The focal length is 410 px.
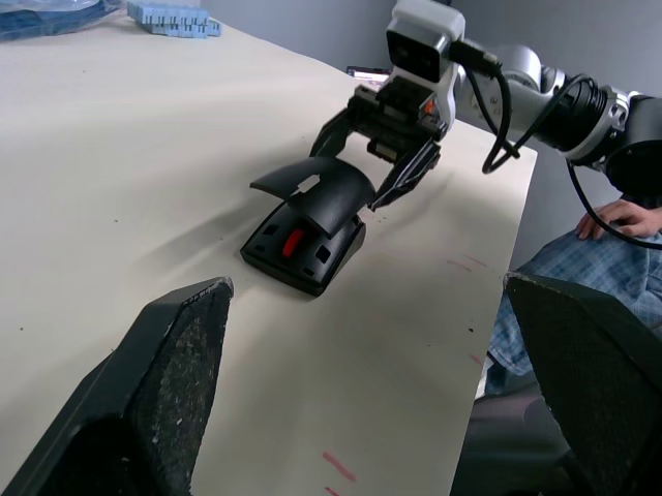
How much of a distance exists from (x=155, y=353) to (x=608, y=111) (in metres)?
0.380

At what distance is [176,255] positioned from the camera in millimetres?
242

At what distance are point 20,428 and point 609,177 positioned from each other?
0.420 metres

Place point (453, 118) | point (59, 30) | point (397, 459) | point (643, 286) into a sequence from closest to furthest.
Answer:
1. point (397, 459)
2. point (453, 118)
3. point (59, 30)
4. point (643, 286)

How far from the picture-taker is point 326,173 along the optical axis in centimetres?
25.3

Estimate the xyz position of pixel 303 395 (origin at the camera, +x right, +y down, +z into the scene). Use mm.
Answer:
(-14, 67, 185)

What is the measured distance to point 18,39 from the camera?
46.8cm

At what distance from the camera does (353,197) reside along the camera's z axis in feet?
0.835

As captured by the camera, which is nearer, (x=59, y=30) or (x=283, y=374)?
(x=283, y=374)

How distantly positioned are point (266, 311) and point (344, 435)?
0.079 meters

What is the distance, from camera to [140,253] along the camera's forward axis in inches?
9.24

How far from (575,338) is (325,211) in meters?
0.169

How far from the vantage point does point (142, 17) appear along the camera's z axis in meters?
0.611

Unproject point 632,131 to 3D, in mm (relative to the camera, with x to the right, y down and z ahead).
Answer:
(237, -94, 318)

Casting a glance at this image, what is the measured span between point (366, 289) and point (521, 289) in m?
0.169

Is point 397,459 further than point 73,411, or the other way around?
point 397,459

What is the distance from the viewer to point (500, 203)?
0.452 meters

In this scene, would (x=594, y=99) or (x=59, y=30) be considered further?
(x=59, y=30)

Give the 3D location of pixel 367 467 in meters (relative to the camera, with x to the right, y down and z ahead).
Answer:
(0.013, 0.090, 0.166)

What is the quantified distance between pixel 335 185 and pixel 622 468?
0.204m

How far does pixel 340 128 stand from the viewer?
0.314 metres

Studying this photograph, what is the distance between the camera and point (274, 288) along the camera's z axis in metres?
0.240

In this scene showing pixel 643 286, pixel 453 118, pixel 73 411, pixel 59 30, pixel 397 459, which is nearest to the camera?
pixel 73 411
